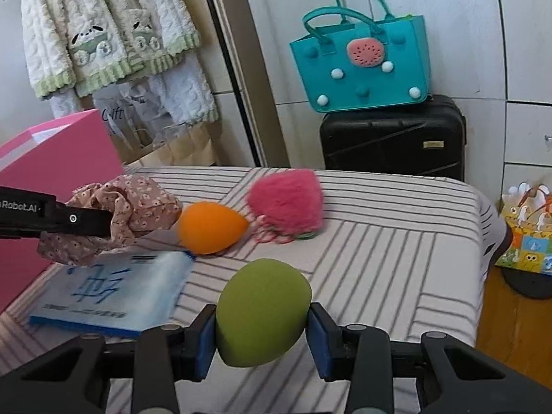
Question: If someone viewed this photo upside down, would the green sponge at (264,303) look higher than the fuzzy pink pom-pom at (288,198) to them?
Answer: Yes.

Question: Which would a lidar pulse from the camera bounce back from later: the green sponge at (264,303) or the orange sponge at (210,226)?
Answer: The orange sponge.

Question: A rope from the camera is just long enough to reach the green sponge at (264,303). Would it reach the fuzzy pink pom-pom too?
Answer: No.

